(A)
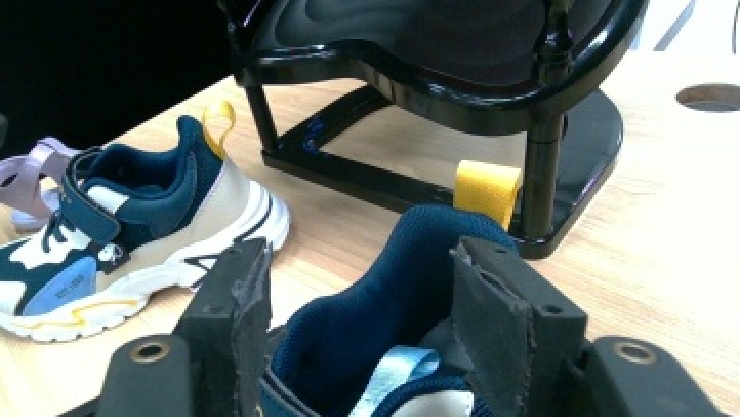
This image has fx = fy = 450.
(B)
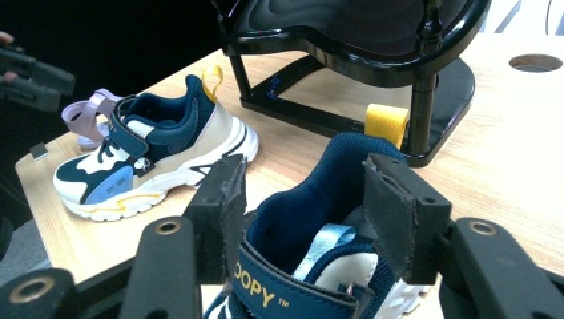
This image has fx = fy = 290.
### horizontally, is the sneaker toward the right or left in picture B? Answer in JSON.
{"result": "left"}

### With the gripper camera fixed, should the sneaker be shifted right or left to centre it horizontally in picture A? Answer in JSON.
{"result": "right"}

